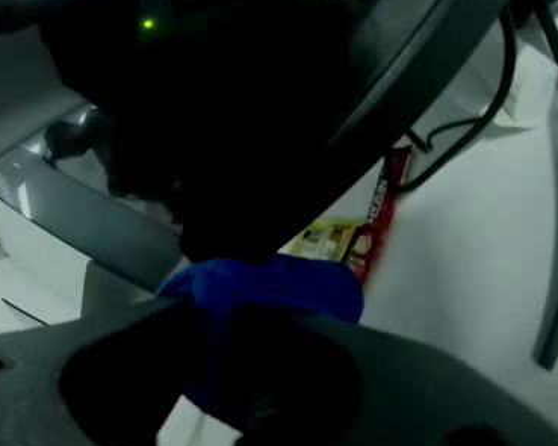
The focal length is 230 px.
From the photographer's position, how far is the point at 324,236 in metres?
0.247

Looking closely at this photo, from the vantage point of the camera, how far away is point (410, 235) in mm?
167

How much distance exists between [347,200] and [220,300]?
0.583 ft

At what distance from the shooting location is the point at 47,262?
749mm

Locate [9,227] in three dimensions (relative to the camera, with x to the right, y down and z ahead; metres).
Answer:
(-1.219, 0.086, 0.616)

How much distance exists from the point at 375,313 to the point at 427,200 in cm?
8.8

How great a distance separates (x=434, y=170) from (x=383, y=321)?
0.113 meters

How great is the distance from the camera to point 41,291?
874 millimetres

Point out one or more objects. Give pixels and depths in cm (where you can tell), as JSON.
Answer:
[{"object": "cloth", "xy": [268, 289]}, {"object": "yellow packet", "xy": [330, 242], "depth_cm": 23.3}]

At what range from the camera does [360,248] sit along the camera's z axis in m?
0.195

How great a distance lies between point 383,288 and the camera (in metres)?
0.168

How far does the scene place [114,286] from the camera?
429 millimetres

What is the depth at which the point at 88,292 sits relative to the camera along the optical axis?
0.456 meters

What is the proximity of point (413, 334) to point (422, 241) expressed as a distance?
61 mm

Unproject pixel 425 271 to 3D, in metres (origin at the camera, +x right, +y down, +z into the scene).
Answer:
(0.096, 0.033, 0.146)
